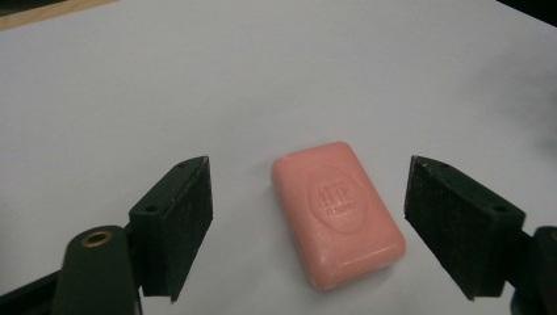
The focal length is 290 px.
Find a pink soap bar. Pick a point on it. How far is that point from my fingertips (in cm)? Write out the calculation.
Where the fingertips would meet: pixel (302, 176), depth ≈ 11.4 cm
Pink soap bar: pixel (348, 238), depth ≈ 14.7 cm
Forward = object depth - fingertip depth = 14.7 - 11.4 = 3.3 cm
Right of the fingertips ≈ 2.6 cm
Down from the fingertips ≈ 3.4 cm
Total distance = √(forward² + right² + down²) = √(3.3² + 2.6² + 3.4²) = 5.4 cm
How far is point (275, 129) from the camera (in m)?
0.219
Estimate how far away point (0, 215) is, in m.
0.171
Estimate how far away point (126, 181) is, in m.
0.188
